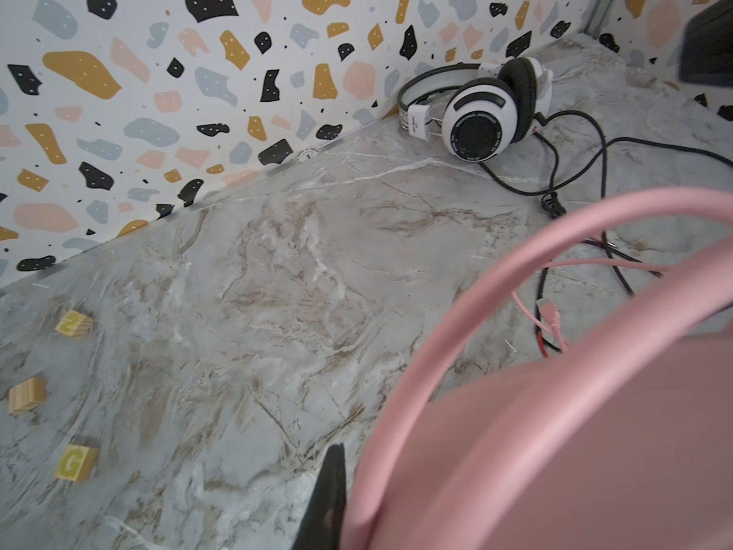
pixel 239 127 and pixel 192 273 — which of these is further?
pixel 239 127

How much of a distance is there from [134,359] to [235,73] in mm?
373

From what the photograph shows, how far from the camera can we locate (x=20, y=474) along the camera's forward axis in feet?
1.076

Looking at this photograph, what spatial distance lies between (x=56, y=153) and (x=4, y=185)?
0.241 feet

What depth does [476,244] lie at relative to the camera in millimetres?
419

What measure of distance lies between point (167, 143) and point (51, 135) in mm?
120

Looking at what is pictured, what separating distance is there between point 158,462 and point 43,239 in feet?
1.200

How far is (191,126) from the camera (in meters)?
0.440

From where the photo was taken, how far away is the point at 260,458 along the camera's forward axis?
31.8cm

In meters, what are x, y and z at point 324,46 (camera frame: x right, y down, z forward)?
(-0.061, -0.303, 0.452)

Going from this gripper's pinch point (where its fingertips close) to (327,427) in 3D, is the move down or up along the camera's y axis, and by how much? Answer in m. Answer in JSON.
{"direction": "down", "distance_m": 0.100}

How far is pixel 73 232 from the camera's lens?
46.0 centimetres

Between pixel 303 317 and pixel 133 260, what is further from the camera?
pixel 133 260

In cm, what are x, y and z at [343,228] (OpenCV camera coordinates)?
(-3.4, -6.2, 44.9)

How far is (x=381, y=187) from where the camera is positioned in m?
0.480

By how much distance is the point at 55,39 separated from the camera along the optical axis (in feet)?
1.052

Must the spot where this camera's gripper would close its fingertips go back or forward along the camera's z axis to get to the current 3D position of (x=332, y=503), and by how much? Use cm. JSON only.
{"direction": "back", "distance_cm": 2.1}

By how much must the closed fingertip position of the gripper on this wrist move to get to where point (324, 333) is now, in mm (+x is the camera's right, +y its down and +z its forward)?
(-51, 14, 286)

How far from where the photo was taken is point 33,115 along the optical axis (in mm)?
351

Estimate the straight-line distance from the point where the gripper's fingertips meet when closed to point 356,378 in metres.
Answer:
0.264

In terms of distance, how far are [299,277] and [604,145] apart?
479 millimetres

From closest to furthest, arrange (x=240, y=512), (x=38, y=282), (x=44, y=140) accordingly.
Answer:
(x=240, y=512) < (x=44, y=140) < (x=38, y=282)

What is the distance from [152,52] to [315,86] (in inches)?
8.31

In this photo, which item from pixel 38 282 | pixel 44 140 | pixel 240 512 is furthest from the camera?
pixel 38 282

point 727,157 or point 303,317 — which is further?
point 727,157

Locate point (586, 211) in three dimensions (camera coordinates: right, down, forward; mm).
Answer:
(44, -12, 63)

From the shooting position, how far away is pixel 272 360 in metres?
0.366
